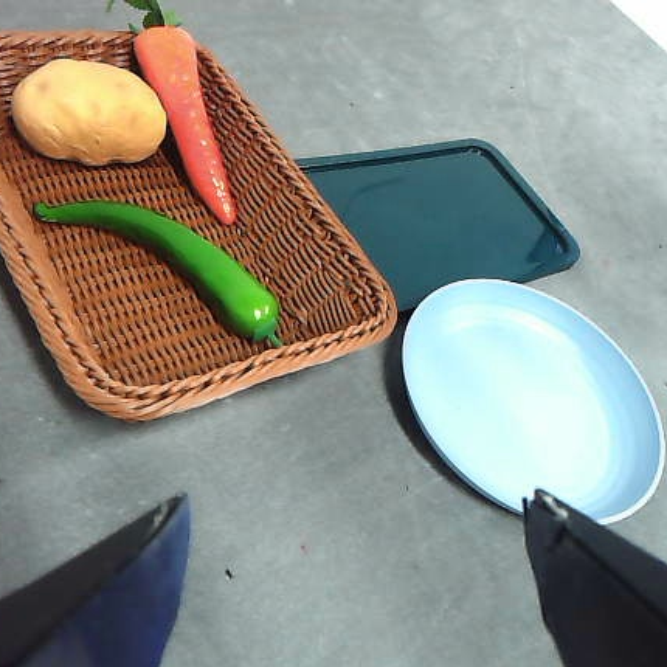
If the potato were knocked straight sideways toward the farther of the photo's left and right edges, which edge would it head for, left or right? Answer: right
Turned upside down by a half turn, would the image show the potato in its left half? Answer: no
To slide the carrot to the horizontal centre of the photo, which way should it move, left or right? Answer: right
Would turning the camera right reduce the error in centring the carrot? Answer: no
